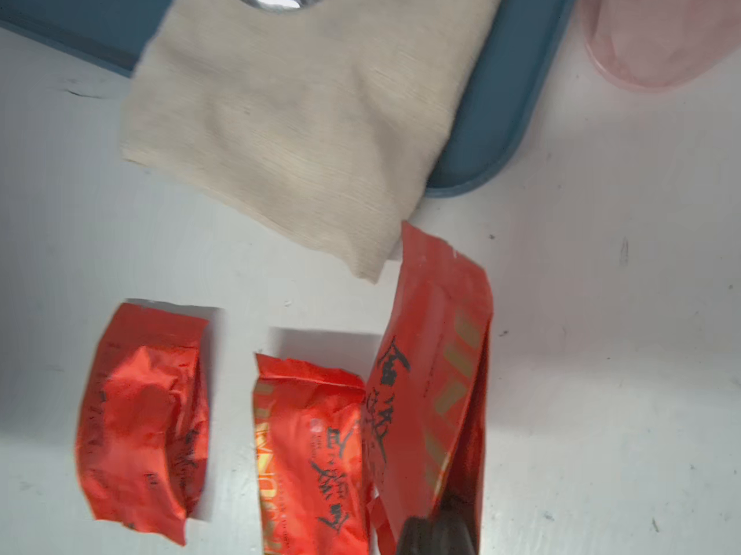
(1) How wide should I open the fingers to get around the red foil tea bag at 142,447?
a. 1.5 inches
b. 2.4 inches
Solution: b
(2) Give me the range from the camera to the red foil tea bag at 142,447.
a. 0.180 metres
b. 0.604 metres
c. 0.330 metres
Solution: a
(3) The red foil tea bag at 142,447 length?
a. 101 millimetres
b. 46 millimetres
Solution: a
